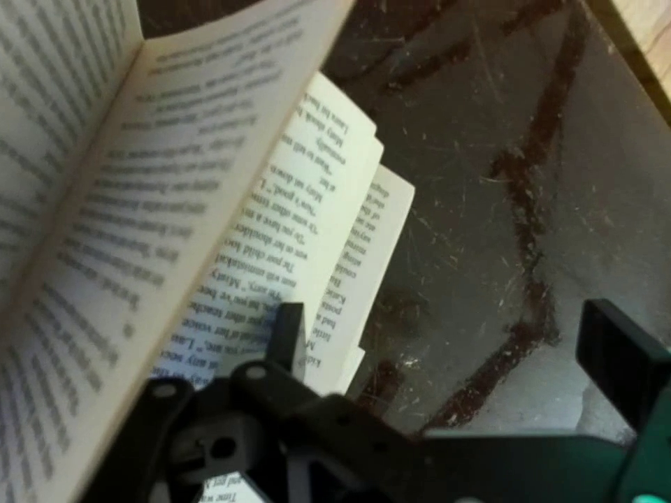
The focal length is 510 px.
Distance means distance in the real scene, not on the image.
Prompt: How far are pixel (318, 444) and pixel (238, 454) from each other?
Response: 1.5 inches

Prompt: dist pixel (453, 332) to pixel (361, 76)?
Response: 5.2 inches

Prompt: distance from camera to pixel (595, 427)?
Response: 12.2 inches

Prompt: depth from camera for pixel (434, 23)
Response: 9.6 inches

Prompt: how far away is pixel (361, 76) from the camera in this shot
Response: 9.0 inches

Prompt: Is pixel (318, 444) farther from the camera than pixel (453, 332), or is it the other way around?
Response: pixel (453, 332)

